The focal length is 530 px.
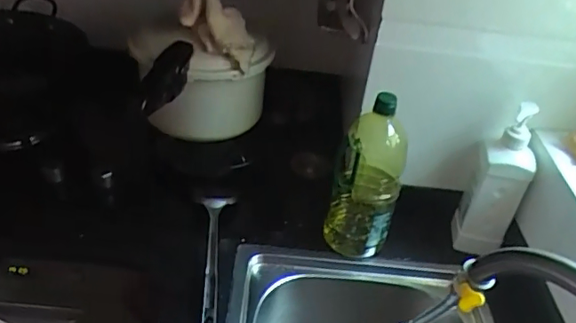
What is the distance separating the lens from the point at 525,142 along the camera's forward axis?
0.887 m

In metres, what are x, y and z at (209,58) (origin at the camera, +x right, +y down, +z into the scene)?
(-0.140, -0.184, 0.946)

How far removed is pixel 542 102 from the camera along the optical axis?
2.982 feet

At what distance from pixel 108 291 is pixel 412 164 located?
62.3cm

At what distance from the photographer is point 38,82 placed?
116.2 cm

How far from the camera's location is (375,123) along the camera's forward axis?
846mm

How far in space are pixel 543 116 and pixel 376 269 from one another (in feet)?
1.285

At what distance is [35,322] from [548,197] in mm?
961

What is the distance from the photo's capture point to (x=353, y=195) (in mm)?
949

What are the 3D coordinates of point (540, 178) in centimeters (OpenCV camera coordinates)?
(40.3, 2.8, 85.0)

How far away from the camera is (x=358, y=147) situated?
2.811 feet

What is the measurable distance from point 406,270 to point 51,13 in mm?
1090

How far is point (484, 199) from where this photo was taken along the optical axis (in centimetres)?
88.6

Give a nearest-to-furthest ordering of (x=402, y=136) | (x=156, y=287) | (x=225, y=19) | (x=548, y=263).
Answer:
(x=548, y=263) < (x=402, y=136) < (x=225, y=19) < (x=156, y=287)

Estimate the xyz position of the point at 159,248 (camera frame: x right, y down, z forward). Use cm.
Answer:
(-25.0, 17.0, 103.4)

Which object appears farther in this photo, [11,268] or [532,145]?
[11,268]

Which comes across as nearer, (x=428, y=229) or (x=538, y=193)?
(x=538, y=193)

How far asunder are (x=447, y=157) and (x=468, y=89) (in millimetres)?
130

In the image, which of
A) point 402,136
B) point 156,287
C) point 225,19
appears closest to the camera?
point 402,136

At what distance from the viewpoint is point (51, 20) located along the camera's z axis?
1.372 m

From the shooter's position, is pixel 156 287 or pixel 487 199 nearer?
pixel 487 199

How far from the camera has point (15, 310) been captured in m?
1.021

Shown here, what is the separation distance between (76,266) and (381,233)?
0.561m
